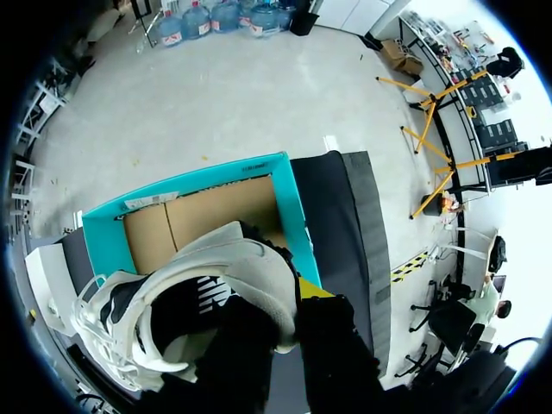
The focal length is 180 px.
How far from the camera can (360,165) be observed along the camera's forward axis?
1.530 ft

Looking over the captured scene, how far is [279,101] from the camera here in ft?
4.01

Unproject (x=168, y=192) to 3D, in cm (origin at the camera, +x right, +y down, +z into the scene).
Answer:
(-20.6, -3.4, 26.3)

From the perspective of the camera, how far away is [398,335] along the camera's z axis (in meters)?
1.47

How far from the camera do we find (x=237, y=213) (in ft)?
1.25

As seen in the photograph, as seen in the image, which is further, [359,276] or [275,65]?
[275,65]

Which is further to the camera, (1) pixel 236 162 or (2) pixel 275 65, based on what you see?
(2) pixel 275 65

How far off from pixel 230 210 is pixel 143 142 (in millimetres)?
1253

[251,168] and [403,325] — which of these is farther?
[403,325]

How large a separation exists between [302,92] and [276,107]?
0.945ft

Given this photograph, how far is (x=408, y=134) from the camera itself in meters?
1.52

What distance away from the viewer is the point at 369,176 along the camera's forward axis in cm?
47.2

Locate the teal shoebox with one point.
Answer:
[289,203]

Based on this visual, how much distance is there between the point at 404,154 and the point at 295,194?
69.63 inches

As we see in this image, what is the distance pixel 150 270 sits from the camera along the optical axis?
32.6 cm

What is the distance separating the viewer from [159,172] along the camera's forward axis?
101.1cm

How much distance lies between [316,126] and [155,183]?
1.32 metres

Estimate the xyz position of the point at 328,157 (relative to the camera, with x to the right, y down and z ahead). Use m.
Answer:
(0.103, -0.142, 0.444)
